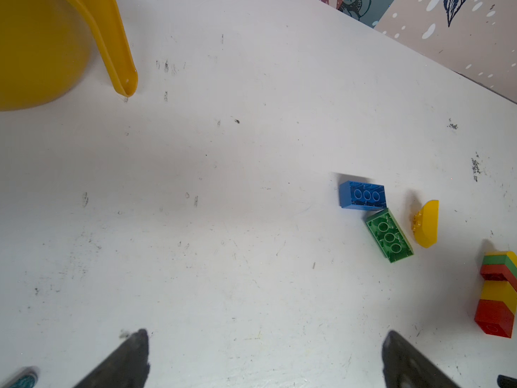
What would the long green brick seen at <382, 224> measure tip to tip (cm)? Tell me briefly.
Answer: The maximum extent of the long green brick seen at <382, 224> is roughly 6.8 cm.
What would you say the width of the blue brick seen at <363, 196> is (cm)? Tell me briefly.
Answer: For the blue brick seen at <363, 196>, the width is 3.8 cm.
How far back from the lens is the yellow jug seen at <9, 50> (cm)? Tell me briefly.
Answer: The depth of the yellow jug seen at <9, 50> is 15.9 cm.
